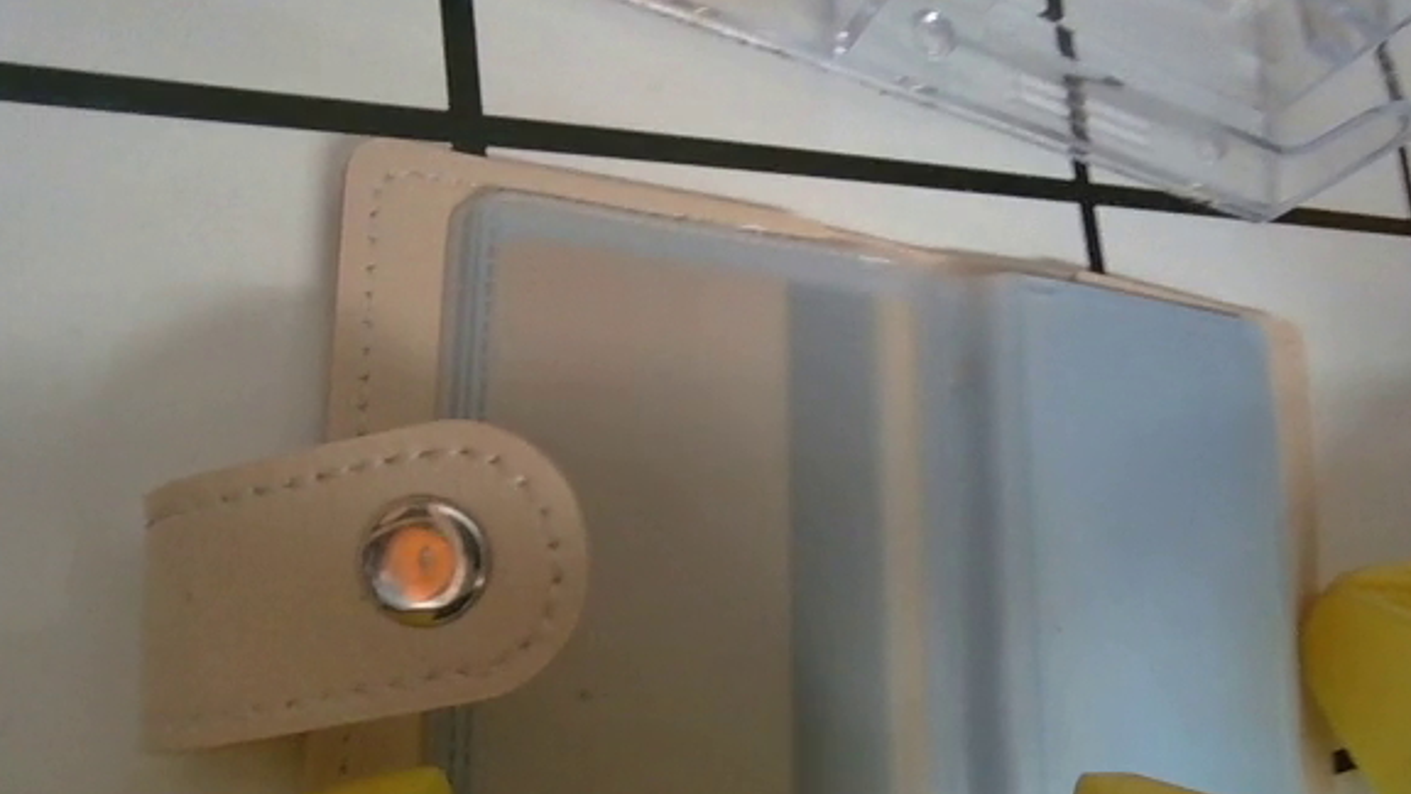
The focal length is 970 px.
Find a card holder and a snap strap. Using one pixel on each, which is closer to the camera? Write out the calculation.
Card holder: at (701, 677), depth ≈ 11.1 cm
Snap strap: at (361, 582), depth ≈ 7.7 cm
Compare the depths: 7.7 < 11.1
Closer: snap strap
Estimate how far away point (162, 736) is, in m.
0.078
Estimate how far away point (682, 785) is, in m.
0.107
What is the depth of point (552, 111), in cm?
11.7
